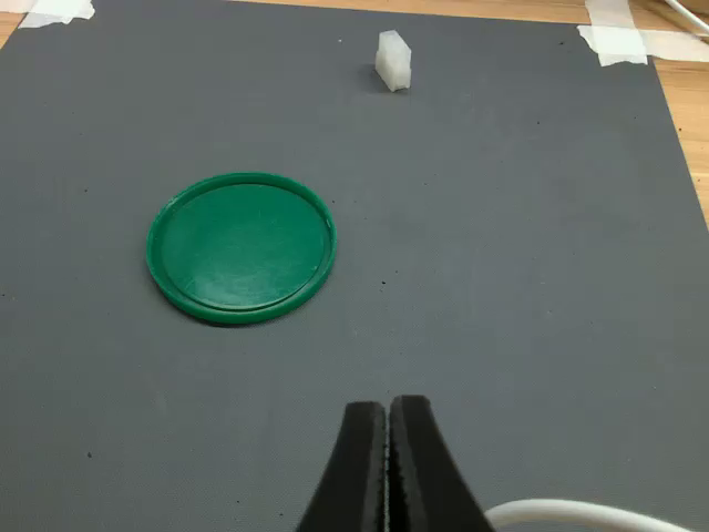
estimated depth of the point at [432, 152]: 36.1 cm
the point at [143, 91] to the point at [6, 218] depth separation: 6.2 cm
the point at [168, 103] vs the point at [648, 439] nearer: The point at [648, 439]
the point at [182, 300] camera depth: 29.2 cm
